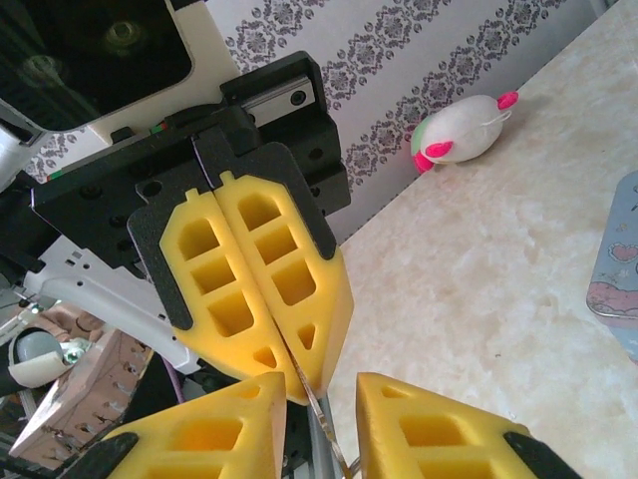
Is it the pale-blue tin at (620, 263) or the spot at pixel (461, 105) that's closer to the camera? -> That's the pale-blue tin at (620, 263).
